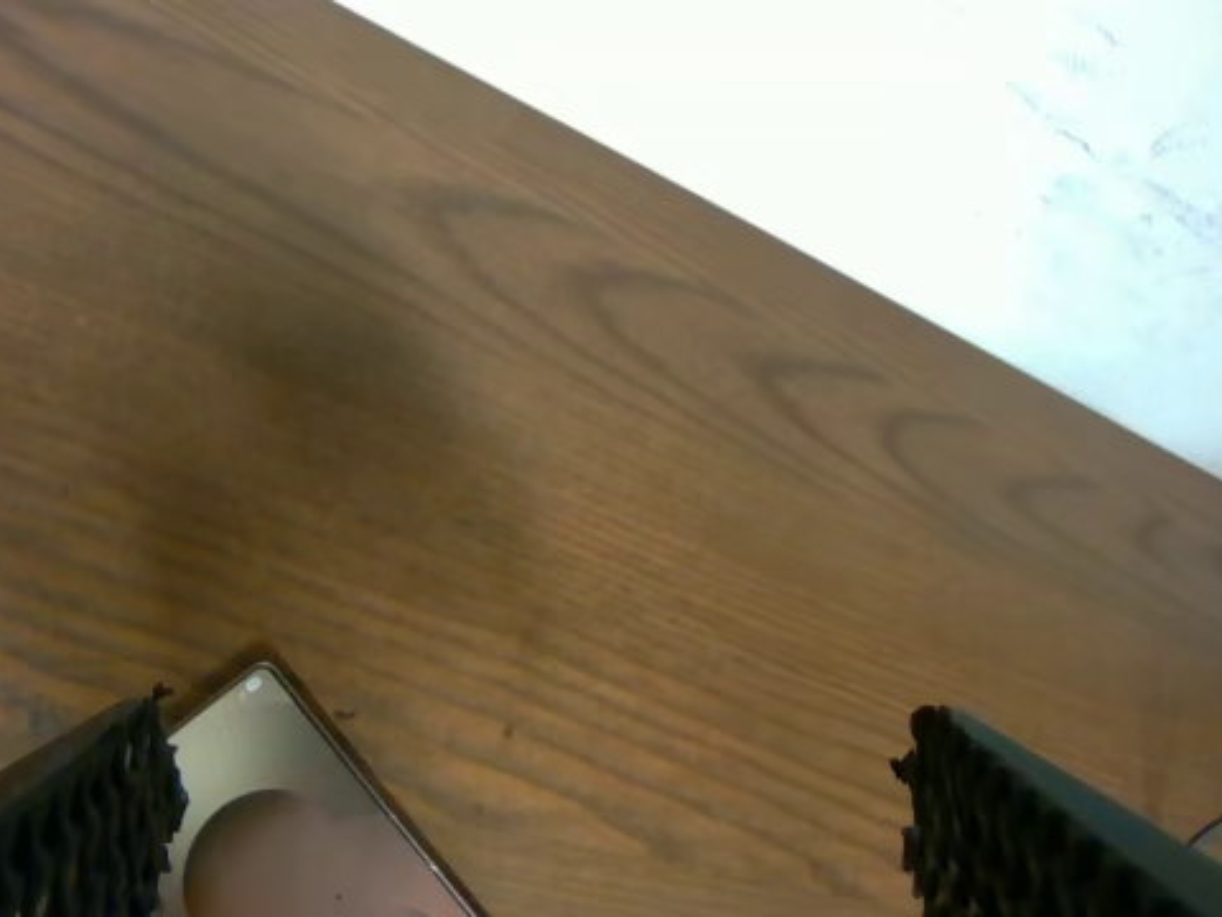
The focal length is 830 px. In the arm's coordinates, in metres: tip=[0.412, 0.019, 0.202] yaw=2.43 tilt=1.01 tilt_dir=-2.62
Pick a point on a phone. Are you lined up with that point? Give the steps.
Phone: pixel (294, 844)
Spot straight below the gripper: (254, 827)
Offset right in the image: about 0.013 m
Offset up in the image: about -0.005 m
Image right, in the arm's axes = (cos(yaw), sin(yaw)) = (cos(2.43), sin(2.43)) = (-0.757, 0.653)
Image up, in the arm's axes = (-sin(yaw), cos(yaw)) = (-0.653, -0.757)
Move = offset right * image right + offset up * image up = 0.013 * (-0.757, 0.653) + (-0.005) * (-0.653, -0.757) = (-0.007, 0.012) m
New position = tip + move = (0.412, 0.019) + (-0.007, 0.012) = (0.405, 0.031) m
Length of the move = sqrt((-0.007)^2 + 0.012^2) = 0.014 m
Lined up (within 0.02 m)? 0.014 < 0.02, so yes
